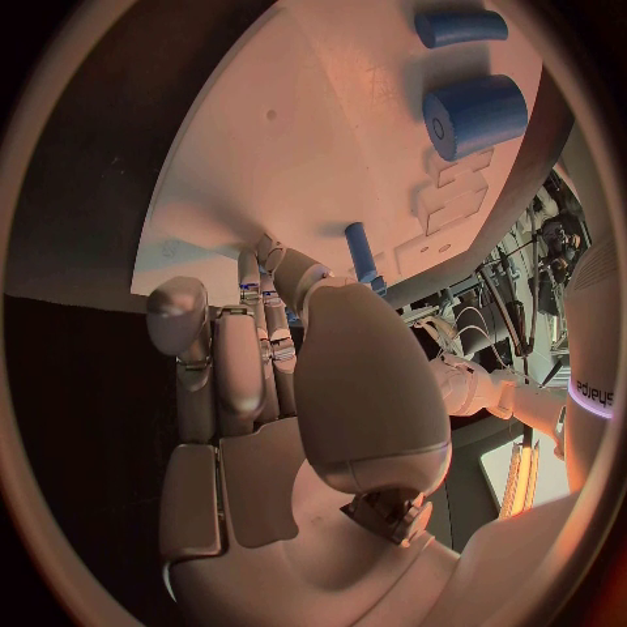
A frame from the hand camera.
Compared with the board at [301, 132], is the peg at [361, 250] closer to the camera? no
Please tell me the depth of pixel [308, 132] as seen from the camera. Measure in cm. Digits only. 7.2
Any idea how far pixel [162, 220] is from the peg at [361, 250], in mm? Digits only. 144
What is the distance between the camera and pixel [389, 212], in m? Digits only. 0.143
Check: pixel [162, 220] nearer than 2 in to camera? no
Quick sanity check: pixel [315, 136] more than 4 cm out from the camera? yes
